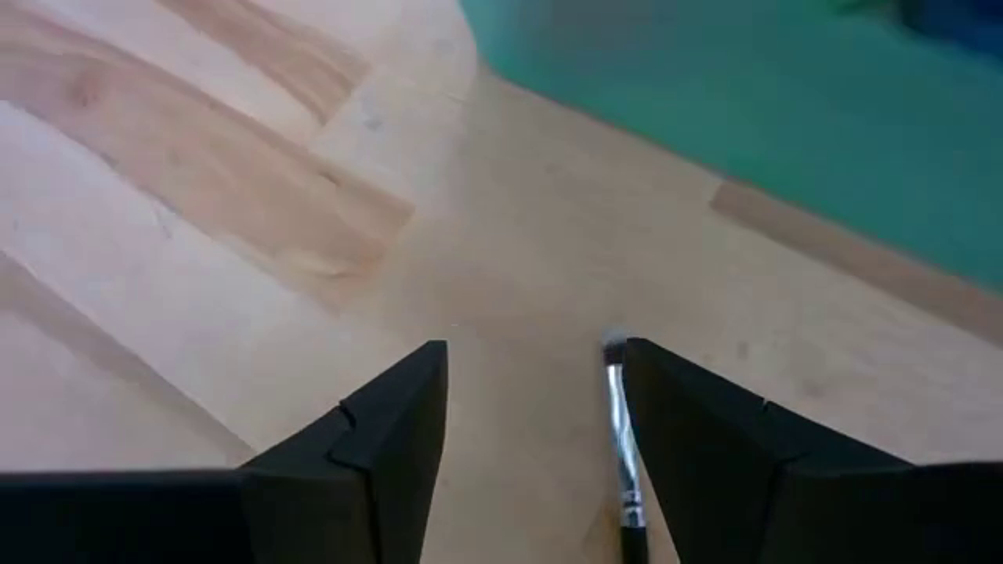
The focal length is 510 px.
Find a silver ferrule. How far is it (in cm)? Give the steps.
Position in the image: (632, 508)
Edges: (617, 366), (633, 527)
Apparent size = sqrt((633 - 617)^2 + (527 - 366)^2) = 162 px
Physical size ≈ 4.2 cm
Distance from the camera = focal length * physical size / apparent size = 510 * 4.2 / 162 = 13.2 cm
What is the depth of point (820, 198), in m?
0.15
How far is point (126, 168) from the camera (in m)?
0.19
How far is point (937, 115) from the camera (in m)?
0.16
